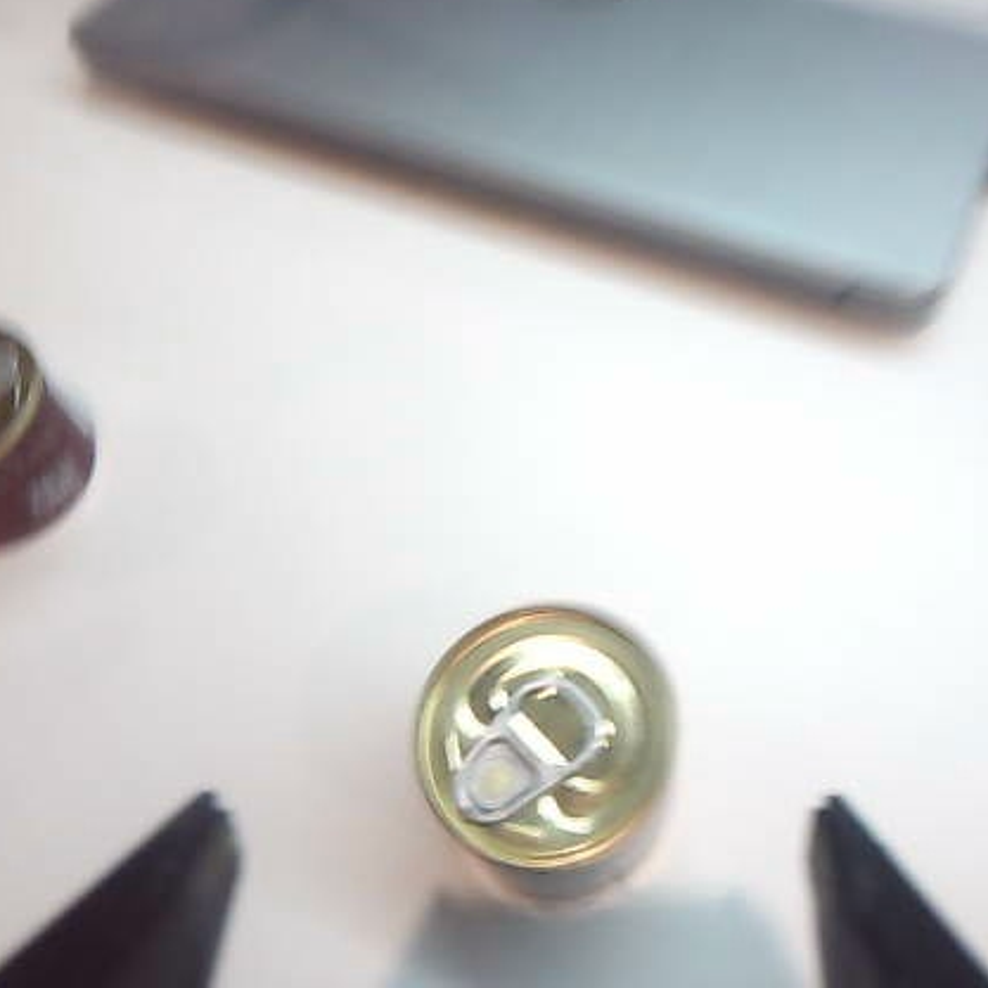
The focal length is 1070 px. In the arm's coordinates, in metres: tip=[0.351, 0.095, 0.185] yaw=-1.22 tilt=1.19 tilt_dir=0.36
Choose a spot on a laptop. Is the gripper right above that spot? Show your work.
Laptop: at (657, 46)
Spot straight below the gripper: below the image
Error right in the image ≈ 0.011 m
Error up in the image ≈ 0.304 m
Image right, in the arm's axes = (cos(yaw), sin(yaw)) = (cos(-1.22), sin(-1.22)) = (0.344, -0.939)
Image up, in the arm's axes = (-sin(yaw), cos(yaw)) = (0.939, 0.344)
Move = error right × image right + error up × image up = 0.011 × (0.344, -0.939) + 0.304 × (0.939, 0.344) = (0.289, 0.094) m
New position = tip + move = (0.351, 0.095) + (0.289, 0.094) = (0.640, 0.189) m
Length of the move = √(0.289² + 0.094²) = 0.304 m
Lined up (within 0.02 m)? 0.304 ≥ 0.02, so no
